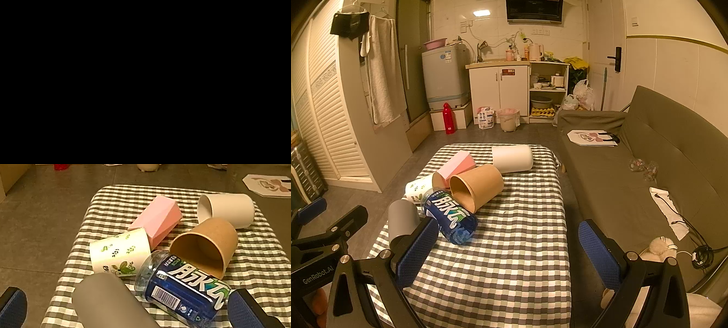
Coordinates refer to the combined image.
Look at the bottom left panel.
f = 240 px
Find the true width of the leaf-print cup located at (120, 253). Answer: 5.9 centimetres
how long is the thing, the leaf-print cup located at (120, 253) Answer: 8.4 centimetres
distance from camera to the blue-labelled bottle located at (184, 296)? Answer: 26.0 centimetres
